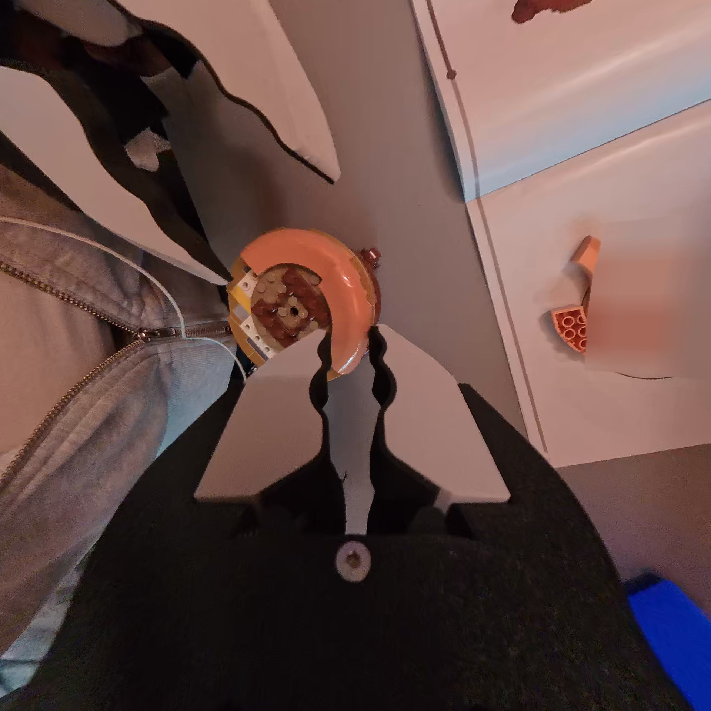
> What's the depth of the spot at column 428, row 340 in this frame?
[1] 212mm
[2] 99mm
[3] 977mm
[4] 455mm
1
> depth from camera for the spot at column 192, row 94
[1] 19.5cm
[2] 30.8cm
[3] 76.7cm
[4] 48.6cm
1
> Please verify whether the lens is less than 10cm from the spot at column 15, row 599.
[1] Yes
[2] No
2
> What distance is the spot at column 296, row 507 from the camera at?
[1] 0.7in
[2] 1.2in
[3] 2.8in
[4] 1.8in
3
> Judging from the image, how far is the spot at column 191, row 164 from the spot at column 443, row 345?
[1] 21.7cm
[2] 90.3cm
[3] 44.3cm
1
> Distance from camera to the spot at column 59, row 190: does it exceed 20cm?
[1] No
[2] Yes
1
